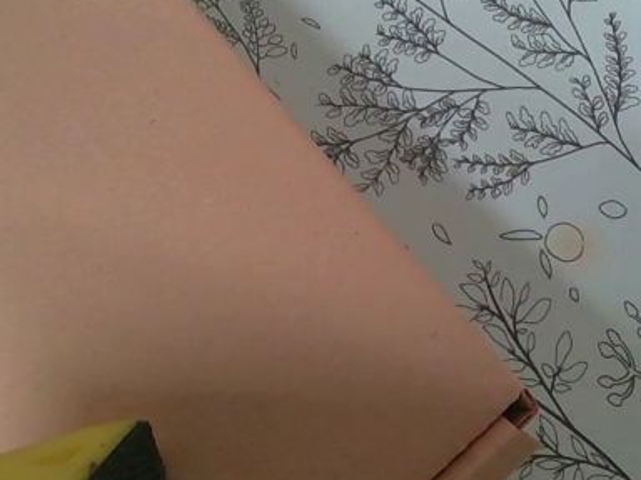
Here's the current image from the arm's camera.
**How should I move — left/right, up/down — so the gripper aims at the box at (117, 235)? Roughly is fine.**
0.05 m to the left and 0.02 m up.

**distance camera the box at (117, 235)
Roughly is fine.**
Roughly 0.10 m from the viewpoint.

